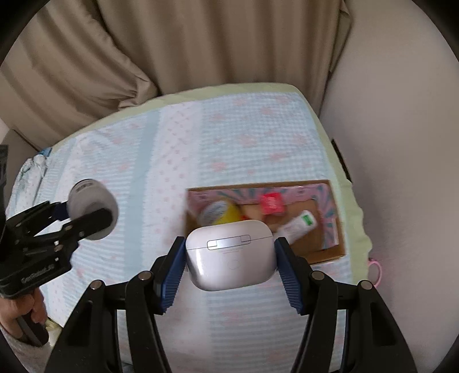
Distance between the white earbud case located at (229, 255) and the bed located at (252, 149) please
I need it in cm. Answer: 46 centimetres.
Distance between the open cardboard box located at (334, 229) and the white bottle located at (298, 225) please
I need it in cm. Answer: 8 centimetres.
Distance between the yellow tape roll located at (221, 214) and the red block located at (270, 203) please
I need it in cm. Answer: 10 centimetres.
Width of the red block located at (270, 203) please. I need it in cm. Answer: 5 centimetres.
